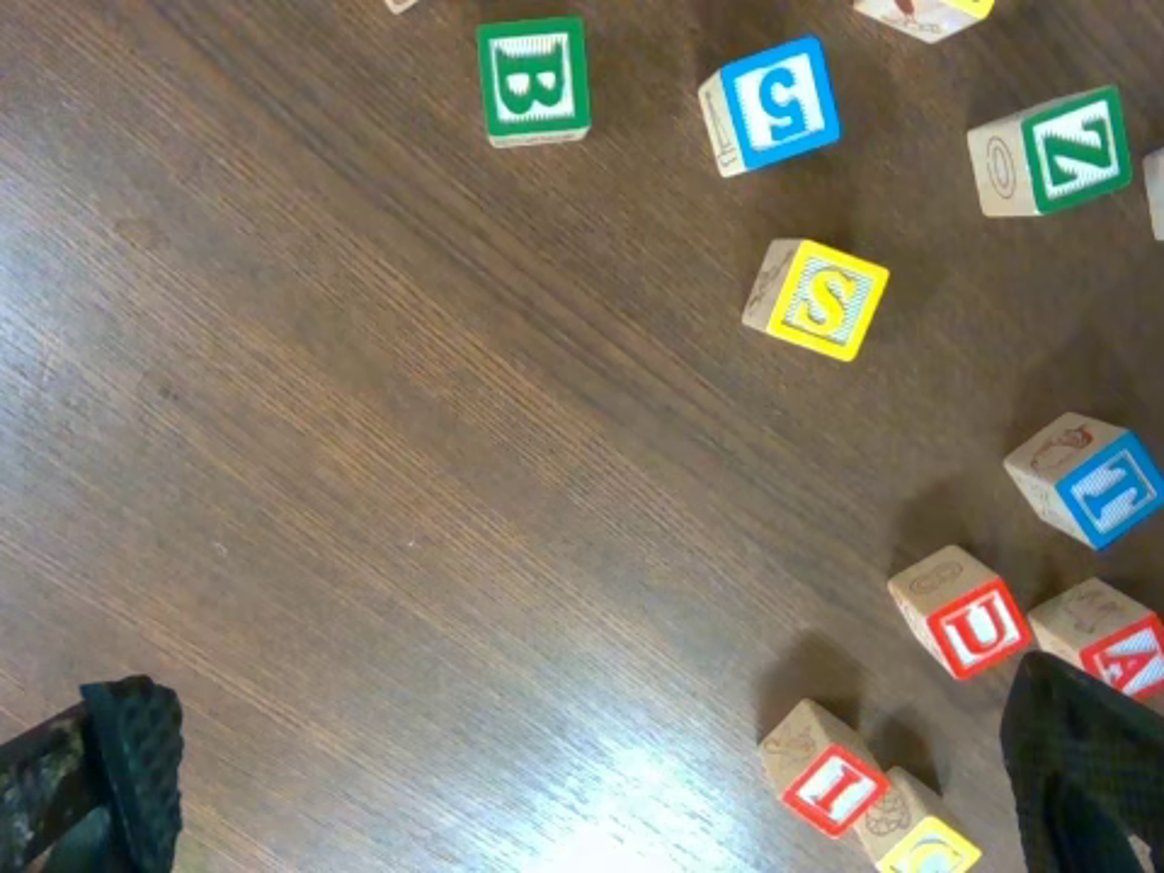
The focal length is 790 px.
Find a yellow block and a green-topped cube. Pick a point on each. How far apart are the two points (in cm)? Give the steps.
Yellow block: pixel (835, 287), depth ≈ 24.0 cm
Green-topped cube: pixel (532, 49), depth ≈ 22.0 cm
Gap in the image plane ≈ 11.1 cm
Depth gap = 24.0 − 22.0 = 2.0 cm
Distance = √(gap in the image plane² + depth gap²) = √(11.1² + 2.0²) = 11.3 cm
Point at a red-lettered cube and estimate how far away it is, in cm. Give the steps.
Pixel: (951, 595)
Edges: (915, 636), (1005, 587)
Span in pixels = √((1005 − 915)² + (636 − 587)²) = 102 px
Real span ≈ 3.4 cm
Depth = focal length × real span / span in pixels = 790 × 3.4 / 102 = 26.3 cm
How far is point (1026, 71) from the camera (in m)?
0.255
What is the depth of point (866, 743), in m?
0.316
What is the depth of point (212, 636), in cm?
29.3
